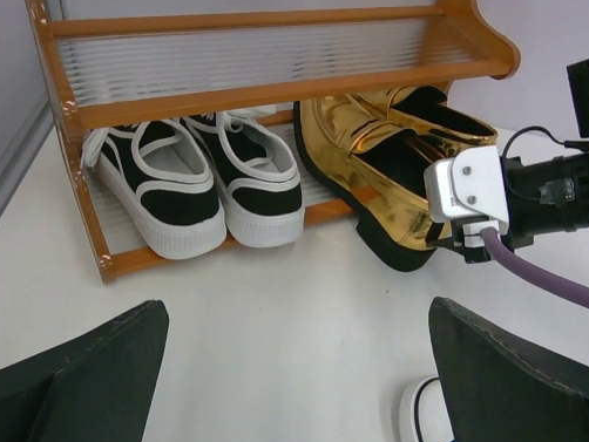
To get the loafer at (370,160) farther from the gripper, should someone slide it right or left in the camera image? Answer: Right
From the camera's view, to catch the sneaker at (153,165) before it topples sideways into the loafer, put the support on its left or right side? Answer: Right
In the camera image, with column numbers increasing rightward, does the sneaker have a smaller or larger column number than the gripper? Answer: Smaller
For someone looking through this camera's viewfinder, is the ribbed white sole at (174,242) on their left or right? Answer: Left
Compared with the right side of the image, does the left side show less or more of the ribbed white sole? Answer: More
